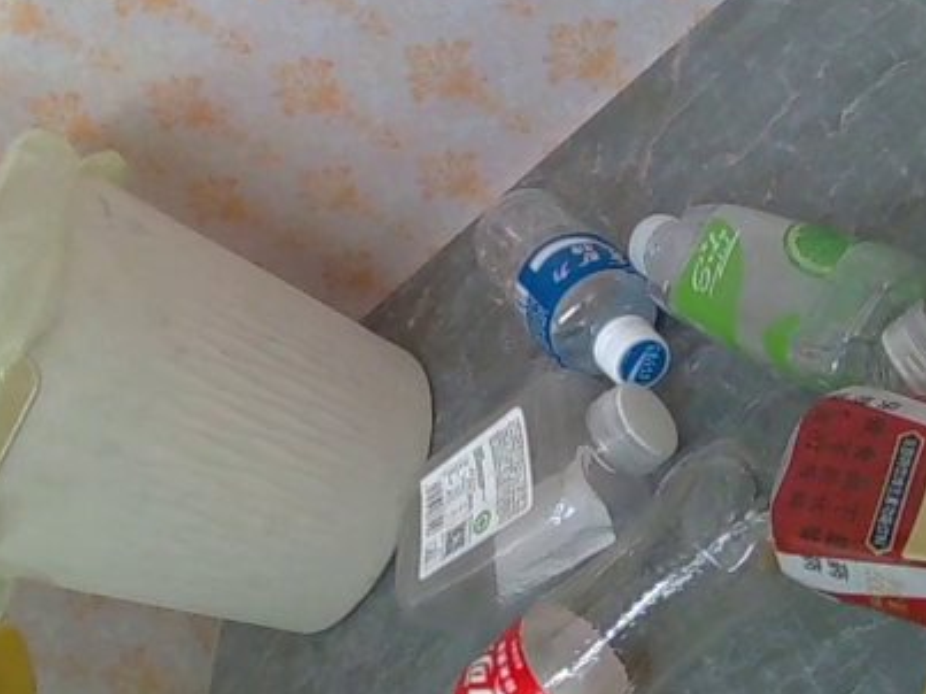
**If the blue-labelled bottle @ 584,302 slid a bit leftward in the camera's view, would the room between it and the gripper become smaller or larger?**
smaller

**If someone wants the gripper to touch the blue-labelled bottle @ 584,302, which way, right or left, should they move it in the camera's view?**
right

